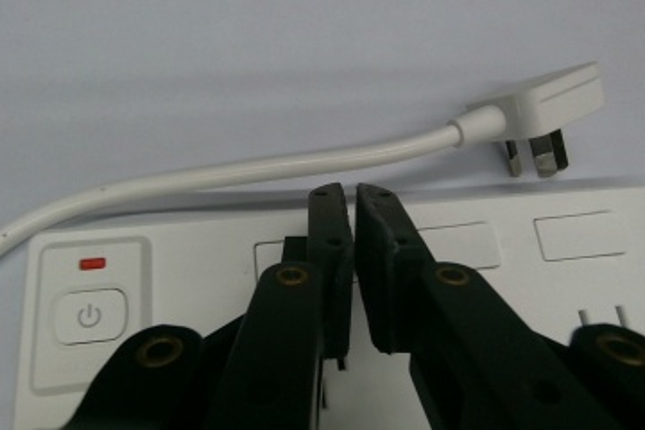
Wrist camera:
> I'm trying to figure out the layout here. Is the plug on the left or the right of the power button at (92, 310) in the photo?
right
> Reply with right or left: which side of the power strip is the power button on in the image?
left
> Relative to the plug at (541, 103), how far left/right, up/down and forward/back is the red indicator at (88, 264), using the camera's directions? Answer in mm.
left by 134 mm; down by 49 mm; back by 20 mm
